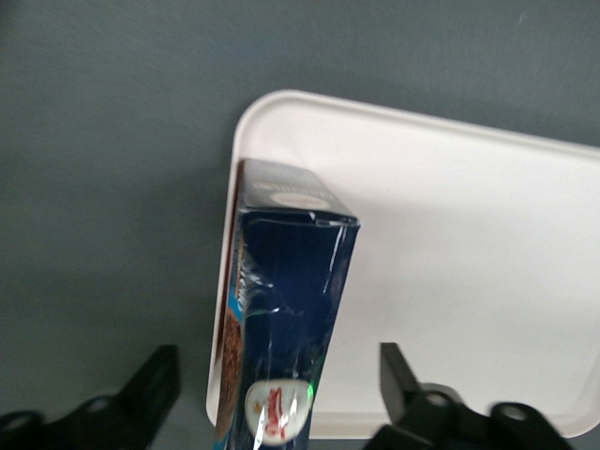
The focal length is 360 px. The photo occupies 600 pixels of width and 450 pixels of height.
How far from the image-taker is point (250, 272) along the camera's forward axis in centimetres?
12.2

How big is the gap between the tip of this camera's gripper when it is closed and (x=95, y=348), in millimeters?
149

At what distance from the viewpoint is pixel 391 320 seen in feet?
0.856

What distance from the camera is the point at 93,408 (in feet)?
0.341

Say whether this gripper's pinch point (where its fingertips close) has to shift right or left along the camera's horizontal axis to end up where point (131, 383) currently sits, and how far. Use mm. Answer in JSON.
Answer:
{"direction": "left", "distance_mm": 44}

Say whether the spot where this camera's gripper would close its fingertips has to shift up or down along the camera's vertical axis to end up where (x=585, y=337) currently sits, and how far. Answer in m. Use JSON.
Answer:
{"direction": "down", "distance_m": 0.036}

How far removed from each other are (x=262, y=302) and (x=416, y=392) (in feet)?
0.187

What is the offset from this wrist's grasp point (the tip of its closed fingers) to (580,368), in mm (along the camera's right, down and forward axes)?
(247, 65, 142)

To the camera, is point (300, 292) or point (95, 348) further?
point (95, 348)

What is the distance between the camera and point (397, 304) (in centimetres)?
25.6

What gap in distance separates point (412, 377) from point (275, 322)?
4.9cm

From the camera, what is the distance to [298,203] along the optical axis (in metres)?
0.128

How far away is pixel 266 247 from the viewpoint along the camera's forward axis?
0.120 meters

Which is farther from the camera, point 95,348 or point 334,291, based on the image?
point 95,348

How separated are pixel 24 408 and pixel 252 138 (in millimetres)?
241

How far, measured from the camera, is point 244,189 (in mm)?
137

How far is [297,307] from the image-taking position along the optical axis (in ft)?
0.421

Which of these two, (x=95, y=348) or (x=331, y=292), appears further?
(x=95, y=348)

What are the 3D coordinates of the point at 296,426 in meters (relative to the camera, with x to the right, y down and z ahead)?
(-0.002, 0.078, 0.144)

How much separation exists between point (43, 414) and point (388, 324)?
0.811ft

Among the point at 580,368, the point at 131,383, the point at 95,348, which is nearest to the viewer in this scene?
the point at 131,383

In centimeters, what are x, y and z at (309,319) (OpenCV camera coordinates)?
(0.3, 3.2, 13.1)

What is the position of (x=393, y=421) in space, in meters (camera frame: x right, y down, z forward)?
(0.030, 0.064, 0.120)

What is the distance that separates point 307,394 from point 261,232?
6.9cm

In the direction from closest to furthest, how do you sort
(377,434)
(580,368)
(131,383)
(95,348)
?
(377,434), (131,383), (95,348), (580,368)

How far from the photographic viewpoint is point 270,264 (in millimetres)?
122

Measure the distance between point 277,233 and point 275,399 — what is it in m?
0.066
